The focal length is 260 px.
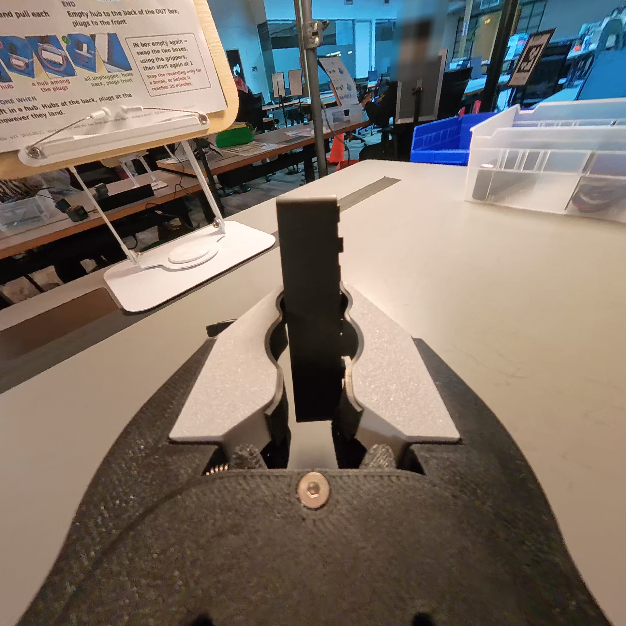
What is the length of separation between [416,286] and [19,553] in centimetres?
35.6

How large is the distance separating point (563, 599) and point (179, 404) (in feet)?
0.28

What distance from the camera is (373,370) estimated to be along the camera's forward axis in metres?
0.08

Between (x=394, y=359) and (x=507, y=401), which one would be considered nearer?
(x=394, y=359)

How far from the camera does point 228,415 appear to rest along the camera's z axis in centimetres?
6.8

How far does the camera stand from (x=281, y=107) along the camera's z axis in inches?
183.43

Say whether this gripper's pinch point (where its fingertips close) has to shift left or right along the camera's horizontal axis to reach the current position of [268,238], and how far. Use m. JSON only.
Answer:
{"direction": "left", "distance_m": 0.071}

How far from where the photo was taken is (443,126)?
74.6cm

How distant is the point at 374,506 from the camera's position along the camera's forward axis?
0.05 metres

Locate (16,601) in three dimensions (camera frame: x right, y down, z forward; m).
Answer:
(-0.151, 0.148, 0.134)

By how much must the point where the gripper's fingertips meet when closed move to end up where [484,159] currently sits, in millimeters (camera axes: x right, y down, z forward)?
(254, -211, 236)

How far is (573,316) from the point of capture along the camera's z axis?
230 mm

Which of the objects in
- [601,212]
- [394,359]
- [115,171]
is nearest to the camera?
[394,359]

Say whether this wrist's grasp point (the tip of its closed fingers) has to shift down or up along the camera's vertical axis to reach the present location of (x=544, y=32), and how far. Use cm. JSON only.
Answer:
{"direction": "up", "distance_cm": 191.3}

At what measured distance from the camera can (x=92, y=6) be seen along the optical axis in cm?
27.9

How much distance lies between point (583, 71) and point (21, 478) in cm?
704.5

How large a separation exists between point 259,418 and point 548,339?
255mm

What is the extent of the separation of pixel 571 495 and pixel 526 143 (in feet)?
1.33

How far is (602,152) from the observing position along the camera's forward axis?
30.5cm

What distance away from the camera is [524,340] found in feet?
0.72

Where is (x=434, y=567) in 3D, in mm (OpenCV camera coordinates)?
(19, 40, 41)

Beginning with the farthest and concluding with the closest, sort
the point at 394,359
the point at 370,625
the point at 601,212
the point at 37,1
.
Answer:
the point at 601,212 → the point at 37,1 → the point at 394,359 → the point at 370,625

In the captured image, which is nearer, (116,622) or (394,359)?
(116,622)

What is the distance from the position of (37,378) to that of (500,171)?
0.61m

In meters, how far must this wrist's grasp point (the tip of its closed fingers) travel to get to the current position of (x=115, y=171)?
2.10

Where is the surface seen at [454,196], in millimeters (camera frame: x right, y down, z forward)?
(249, -206, 463)

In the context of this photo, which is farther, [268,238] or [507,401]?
[268,238]
